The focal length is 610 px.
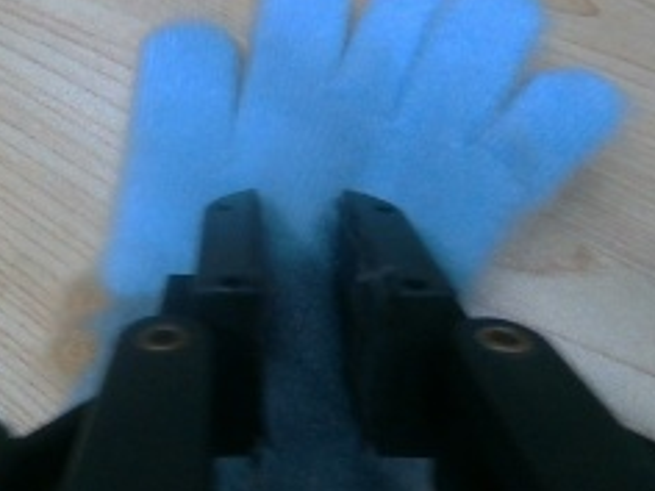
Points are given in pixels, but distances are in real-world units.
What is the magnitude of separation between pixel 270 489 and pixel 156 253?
38mm

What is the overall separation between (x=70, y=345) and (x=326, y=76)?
6.6 cm

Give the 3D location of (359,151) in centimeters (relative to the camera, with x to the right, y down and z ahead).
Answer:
(0.5, -1.6, 10.2)

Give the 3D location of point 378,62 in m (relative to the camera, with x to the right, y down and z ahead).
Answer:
(0.009, -0.032, 0.108)

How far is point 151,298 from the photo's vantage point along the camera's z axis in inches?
3.60

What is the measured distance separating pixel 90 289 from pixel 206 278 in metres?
0.04

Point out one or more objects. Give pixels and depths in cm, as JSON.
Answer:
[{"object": "blue glove", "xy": [373, 95], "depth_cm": 10.6}]

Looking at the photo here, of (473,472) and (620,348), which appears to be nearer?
(473,472)

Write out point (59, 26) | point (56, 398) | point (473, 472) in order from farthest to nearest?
point (59, 26) > point (56, 398) > point (473, 472)

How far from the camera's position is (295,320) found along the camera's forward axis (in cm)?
9.2

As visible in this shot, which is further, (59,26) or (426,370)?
(59,26)

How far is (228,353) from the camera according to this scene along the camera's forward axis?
0.243ft

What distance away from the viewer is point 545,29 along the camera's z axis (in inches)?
5.58

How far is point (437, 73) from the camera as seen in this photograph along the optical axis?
0.11 meters

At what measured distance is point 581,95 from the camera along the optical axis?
0.12 metres

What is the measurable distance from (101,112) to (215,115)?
34 millimetres

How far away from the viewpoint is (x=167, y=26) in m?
0.13

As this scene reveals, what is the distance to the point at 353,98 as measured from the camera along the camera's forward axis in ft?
0.34
